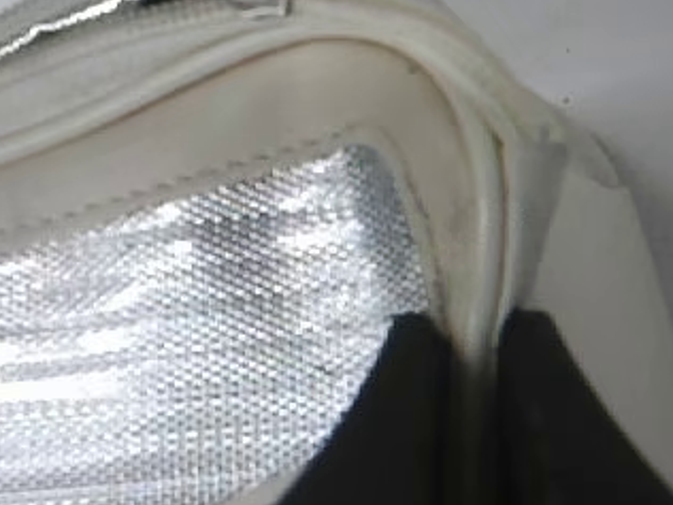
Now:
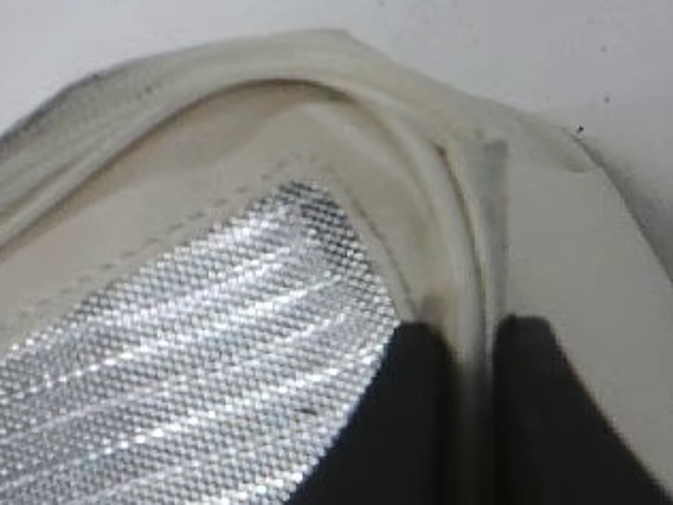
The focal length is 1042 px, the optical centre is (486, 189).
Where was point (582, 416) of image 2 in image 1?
on the gripper
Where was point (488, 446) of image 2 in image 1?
on the gripper
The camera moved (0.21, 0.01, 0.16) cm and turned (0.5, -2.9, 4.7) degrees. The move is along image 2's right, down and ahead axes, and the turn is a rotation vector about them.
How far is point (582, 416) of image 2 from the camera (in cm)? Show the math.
Match in image 1: it moves with the camera, so can't triangulate
Estimated depth ≈ 9.4 cm
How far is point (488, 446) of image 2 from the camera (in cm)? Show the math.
Match in image 1: it moves with the camera, so can't triangulate
Estimated depth ≈ 10.5 cm
